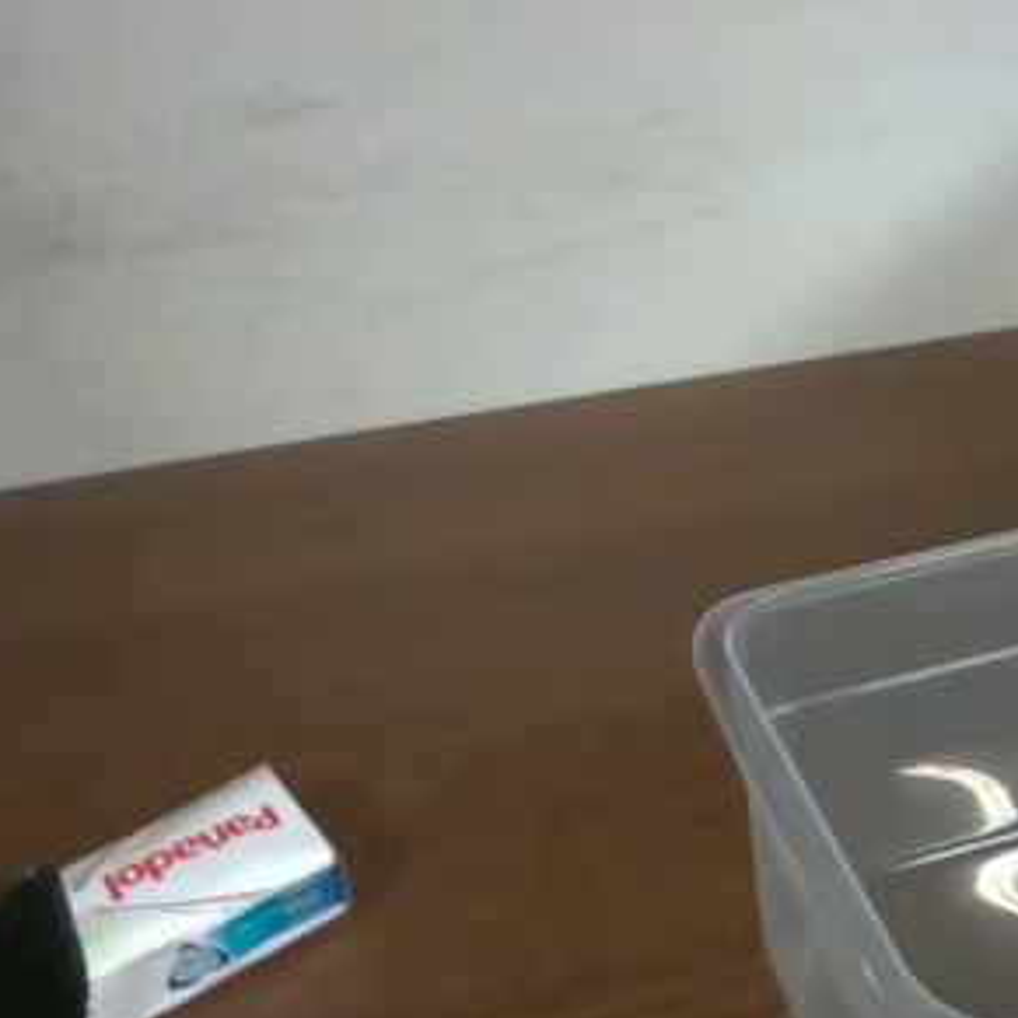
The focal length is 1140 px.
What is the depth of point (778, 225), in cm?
60.8
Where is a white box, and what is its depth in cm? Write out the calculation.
Pixel: (222, 883)
Endpoints: (141, 831), (222, 978)
Span in the image = √((222 - 141)² + (978 - 831)²) = 168 px
Actual span ≈ 4.6 cm
Distance from the camera = focal length × actual span / span in the image = 1140 × 4.6 / 168 = 31.2 cm
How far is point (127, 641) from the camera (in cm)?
45.7
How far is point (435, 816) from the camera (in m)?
0.353
